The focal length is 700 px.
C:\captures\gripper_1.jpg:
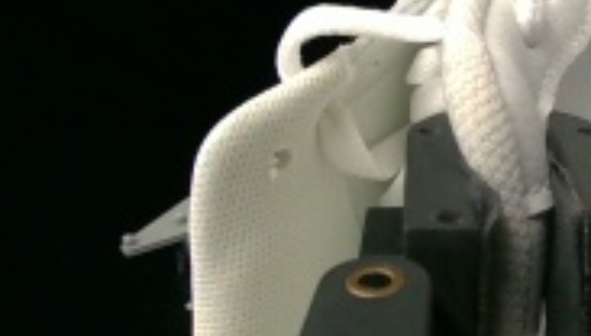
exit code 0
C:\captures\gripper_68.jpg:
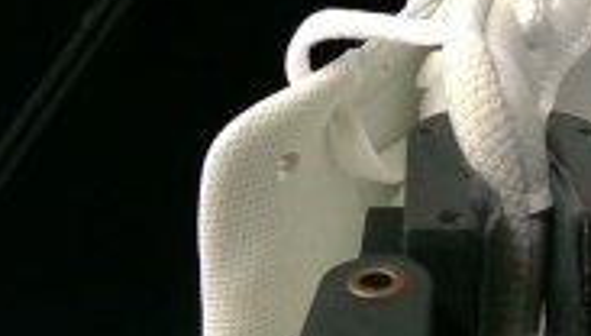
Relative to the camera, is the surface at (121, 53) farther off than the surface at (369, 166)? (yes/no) yes
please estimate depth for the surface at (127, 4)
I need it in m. about 1.14 m
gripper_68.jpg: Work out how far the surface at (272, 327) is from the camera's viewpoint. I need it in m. about 0.13 m
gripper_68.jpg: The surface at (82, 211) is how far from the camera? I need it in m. about 1.20 m
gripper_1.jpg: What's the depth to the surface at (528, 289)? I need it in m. about 0.09 m
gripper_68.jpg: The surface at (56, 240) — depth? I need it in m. about 1.20 m
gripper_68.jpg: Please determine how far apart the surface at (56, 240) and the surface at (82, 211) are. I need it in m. about 0.06 m
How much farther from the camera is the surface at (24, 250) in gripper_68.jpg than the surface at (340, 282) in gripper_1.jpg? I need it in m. 1.13 m
